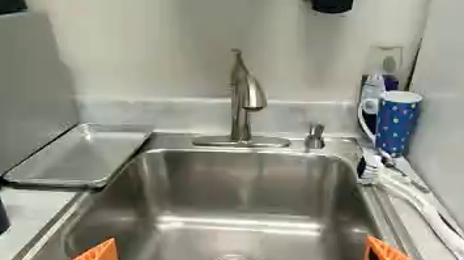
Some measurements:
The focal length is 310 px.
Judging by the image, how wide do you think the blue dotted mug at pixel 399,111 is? 78 millimetres.
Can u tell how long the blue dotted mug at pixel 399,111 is 135 millimetres.
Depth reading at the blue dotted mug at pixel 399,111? 682 millimetres.
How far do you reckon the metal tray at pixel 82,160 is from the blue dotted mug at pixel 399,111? 748 millimetres.
